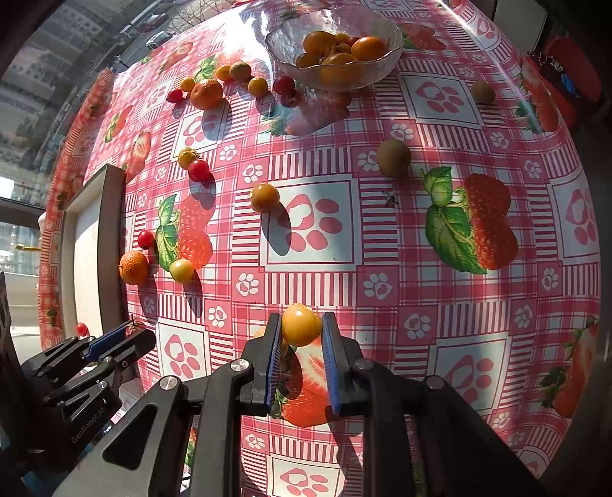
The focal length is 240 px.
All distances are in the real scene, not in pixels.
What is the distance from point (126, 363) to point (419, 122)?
295 millimetres

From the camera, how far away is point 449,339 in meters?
0.14

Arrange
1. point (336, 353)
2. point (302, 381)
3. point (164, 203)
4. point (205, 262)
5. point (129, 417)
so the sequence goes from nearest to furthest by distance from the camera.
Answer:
point (129, 417) → point (336, 353) → point (302, 381) → point (205, 262) → point (164, 203)

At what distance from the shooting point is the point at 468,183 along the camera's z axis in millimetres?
139

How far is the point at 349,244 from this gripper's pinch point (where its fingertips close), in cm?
6.7

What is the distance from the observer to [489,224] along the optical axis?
133 mm

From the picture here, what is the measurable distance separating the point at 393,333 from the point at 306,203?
11.3 cm

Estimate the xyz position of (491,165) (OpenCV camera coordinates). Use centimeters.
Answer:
(15.6, -7.8, 13.3)

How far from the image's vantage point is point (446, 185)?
0.473 ft

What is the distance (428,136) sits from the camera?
0.492 feet

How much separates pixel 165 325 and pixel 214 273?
8.5cm

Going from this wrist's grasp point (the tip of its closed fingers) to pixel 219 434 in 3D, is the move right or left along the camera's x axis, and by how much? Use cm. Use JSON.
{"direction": "left", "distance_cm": 2.1}

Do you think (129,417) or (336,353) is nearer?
(129,417)

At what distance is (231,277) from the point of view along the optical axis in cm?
18.4

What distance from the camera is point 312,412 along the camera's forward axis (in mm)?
157

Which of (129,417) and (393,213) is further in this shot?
(393,213)

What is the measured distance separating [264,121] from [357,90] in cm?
9.3

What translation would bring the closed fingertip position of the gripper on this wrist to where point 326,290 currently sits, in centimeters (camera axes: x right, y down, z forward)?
(1.7, -1.6, 3.5)

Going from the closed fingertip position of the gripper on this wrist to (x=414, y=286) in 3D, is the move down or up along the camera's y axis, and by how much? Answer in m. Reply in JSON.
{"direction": "up", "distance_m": 0.019}

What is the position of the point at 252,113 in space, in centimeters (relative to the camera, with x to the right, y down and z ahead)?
(-4.7, -14.6, 19.7)

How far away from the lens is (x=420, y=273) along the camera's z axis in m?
0.15

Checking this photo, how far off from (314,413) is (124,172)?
36.6 cm

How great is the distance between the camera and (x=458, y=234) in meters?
0.14

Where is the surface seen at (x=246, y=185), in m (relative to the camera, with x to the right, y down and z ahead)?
(-0.046, -0.063, 0.188)

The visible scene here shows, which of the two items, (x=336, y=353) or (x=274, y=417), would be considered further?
(x=274, y=417)

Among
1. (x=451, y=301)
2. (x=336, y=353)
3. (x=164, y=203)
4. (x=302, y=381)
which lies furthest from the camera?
(x=164, y=203)

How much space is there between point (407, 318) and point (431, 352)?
3.3 cm
